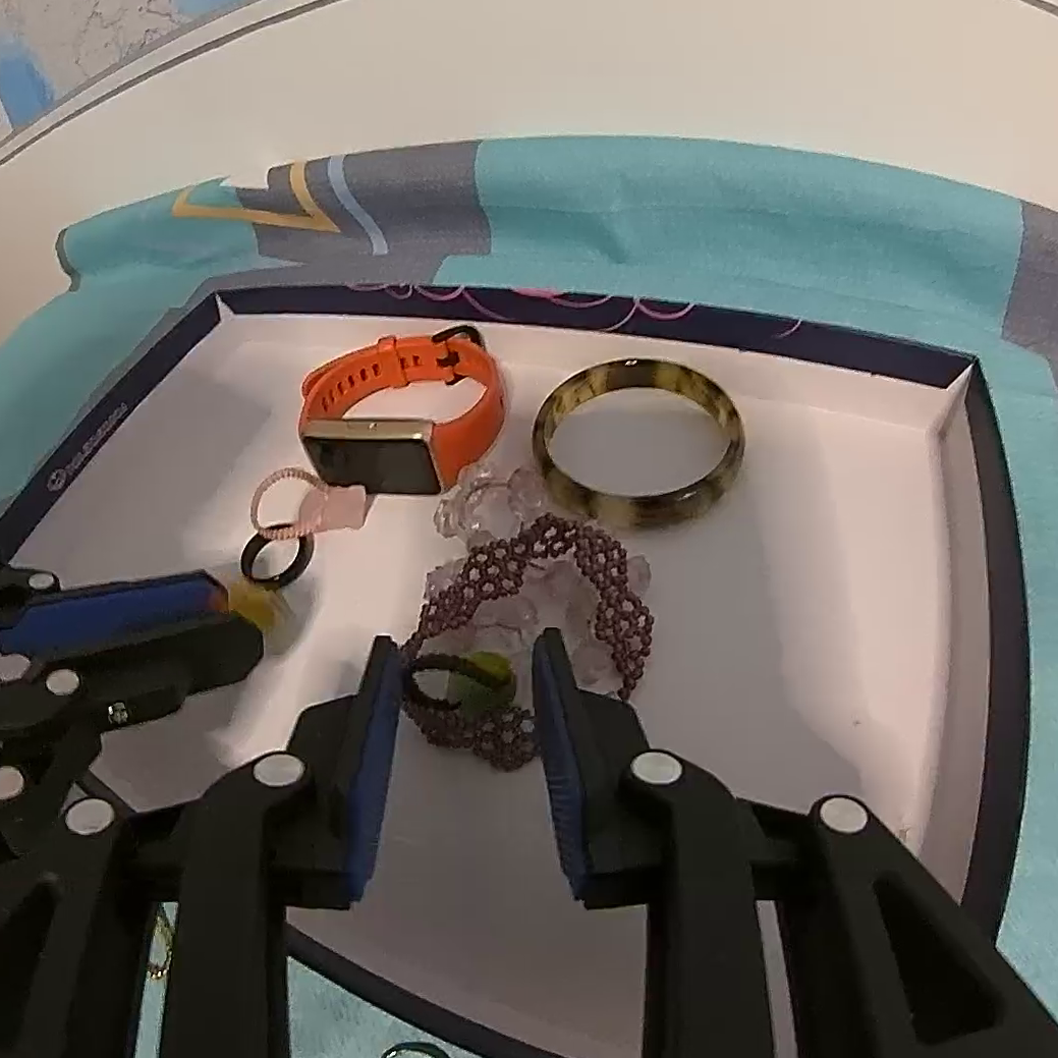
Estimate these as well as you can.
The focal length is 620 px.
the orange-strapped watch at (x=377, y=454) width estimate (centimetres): 6.1
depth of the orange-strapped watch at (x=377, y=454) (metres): 0.175
